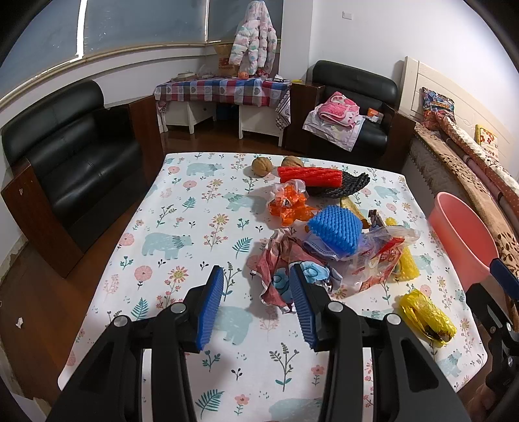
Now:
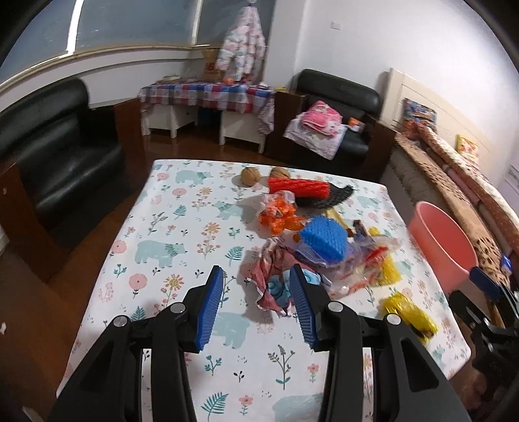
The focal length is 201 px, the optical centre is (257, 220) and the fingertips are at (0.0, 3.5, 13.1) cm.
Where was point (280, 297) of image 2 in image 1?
[286, 291]
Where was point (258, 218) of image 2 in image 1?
[268, 209]
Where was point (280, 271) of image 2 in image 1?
[287, 263]
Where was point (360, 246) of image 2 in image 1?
[373, 237]
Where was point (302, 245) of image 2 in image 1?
[312, 237]
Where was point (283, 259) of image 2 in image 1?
[290, 251]
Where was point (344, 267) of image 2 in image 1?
[357, 260]
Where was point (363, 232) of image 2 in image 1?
[379, 223]
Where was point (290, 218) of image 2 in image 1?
[301, 208]
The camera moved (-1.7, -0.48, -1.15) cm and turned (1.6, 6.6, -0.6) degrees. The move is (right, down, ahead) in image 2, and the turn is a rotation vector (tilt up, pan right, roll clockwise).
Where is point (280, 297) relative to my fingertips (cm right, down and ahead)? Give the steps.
Match in image 1: (286, 291)
Lens distortion: small
With the camera's turn undone = (286, 291) rotated by (-1.6, -6.6, 0.6) degrees = (262, 297)
Disparity in x = 262 - 280 = -18 px
Pixels from centre = 262 - 257 = 5 px
Depth = (focal length · move right - pixels from centre · move ahead) / disparity = (201 · (-1.7) - 5 · (-1.15)) / (-18) = (-341.7 - (-5.75)) / (-18) = -335.95 / (-18) = 18.7 cm
Right of the camera ≈ 2.2 cm
Down from the camera ≈ 7.6 cm
From the fingertips = (right, down, depth) - fingertips = (2.2, 7.6, 18.7) - (0.0, 3.5, 13.1) = (2.2, 4.1, 5.6) cm
Would the fingertips close on that exact spot? no
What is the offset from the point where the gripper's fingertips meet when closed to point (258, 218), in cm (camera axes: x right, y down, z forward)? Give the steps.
Match in image 1: (268, 209)
Lens distortion: small
With the camera's turn undone = (268, 209) rotated by (-1.6, -6.6, 0.6) degrees = (245, 215)
Disparity in x = 245 - 258 = -13 px
Pixels from centre = 245 - 257 = -12 px
Depth = (focal length · move right - pixels from centre · move ahead) / disparity = (201 · (-1.7) - (-12) · (-1.15)) / (-13) = (-341.7 - 13.8) / (-13) = -355.5 / (-13) = 27.3 cm
Right of the camera = (x - centre x) · depth / focal length = (258 - 257) · 27.3 / 201 = 0.1 cm
Down from the camera = (y - centre y) · depth / focal length = (218 - 220) · 27.3 / 201 = -0.3 cm
From the fingertips = (right, down, depth) - fingertips = (0.1, -0.3, 27.3) - (0.0, 3.5, 13.1) = (0.1, -3.8, 14.2) cm
Would the fingertips close on that exact spot? no
